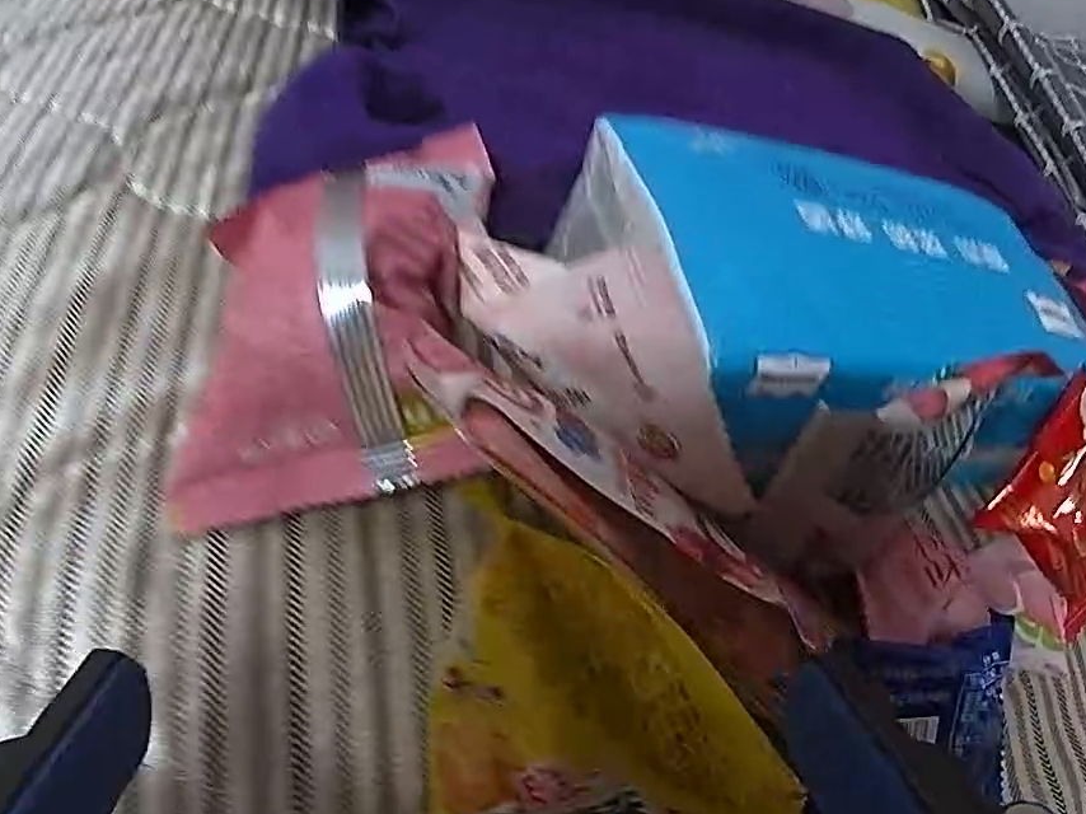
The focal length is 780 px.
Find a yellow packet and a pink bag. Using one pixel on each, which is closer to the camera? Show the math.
Yellow packet: at (599, 773), depth ≈ 10.5 cm
Pink bag: at (309, 411), depth ≈ 14.6 cm
Comparison: 10.5 < 14.6
Answer: yellow packet
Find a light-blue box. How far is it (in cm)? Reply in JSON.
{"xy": [839, 285], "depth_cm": 15.4}
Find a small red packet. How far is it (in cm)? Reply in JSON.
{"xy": [1072, 504], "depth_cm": 16.0}
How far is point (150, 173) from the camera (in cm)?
22.6
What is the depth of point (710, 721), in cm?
10.9
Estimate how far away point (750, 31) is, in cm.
36.0
